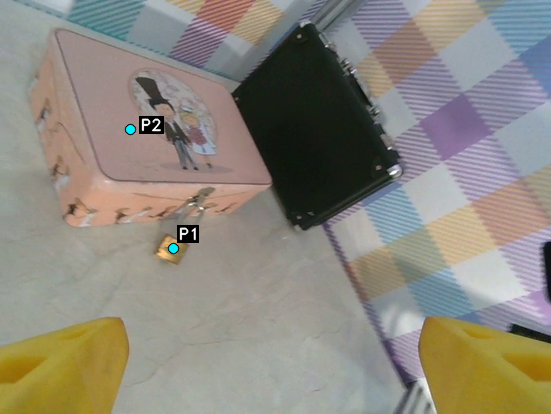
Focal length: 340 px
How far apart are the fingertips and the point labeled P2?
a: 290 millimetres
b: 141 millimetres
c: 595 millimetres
a: 290 millimetres
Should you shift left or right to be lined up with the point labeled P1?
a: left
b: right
a: left
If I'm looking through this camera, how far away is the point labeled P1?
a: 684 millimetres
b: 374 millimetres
b: 374 millimetres
